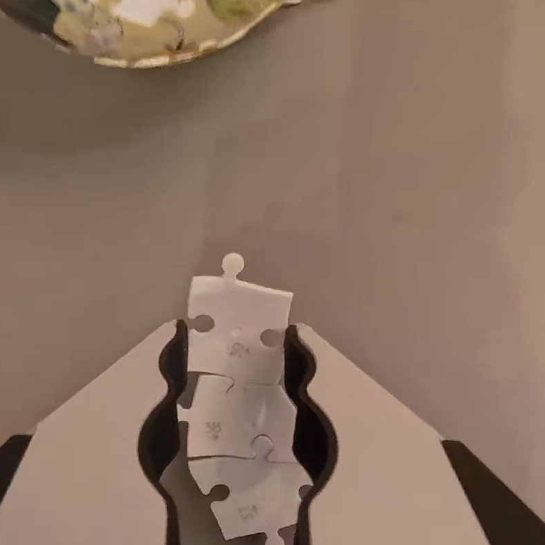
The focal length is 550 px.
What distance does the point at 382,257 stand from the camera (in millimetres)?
185

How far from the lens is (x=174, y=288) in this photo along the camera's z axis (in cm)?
18.7

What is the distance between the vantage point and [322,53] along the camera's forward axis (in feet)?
0.702

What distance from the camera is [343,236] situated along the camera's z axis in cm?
18.9

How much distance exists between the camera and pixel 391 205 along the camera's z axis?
191 millimetres

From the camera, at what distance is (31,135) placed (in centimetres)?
21.4

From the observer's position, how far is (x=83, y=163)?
20.8 cm
